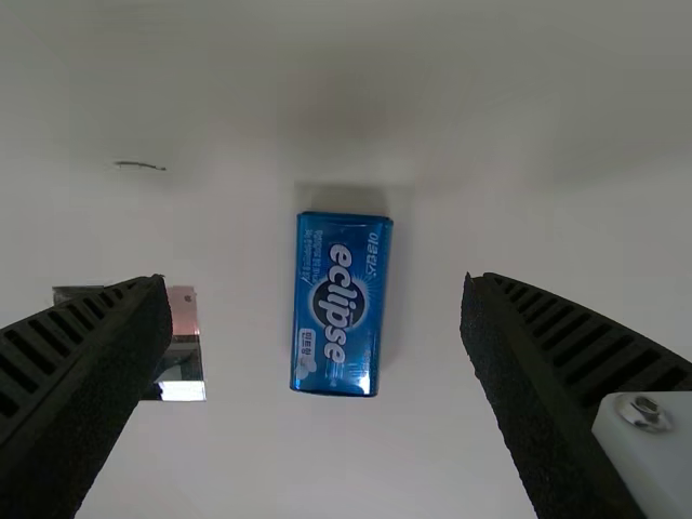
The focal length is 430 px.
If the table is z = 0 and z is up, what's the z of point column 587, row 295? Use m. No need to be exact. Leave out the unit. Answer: 0.00
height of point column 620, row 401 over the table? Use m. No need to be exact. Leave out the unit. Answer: 0.13
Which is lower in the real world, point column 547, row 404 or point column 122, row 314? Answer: point column 122, row 314
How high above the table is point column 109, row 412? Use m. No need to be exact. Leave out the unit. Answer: 0.12
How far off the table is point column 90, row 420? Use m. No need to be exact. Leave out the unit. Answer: 0.13
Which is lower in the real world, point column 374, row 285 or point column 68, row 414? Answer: point column 374, row 285
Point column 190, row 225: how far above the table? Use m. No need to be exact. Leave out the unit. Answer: 0.00
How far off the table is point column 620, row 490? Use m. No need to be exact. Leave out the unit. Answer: 0.14
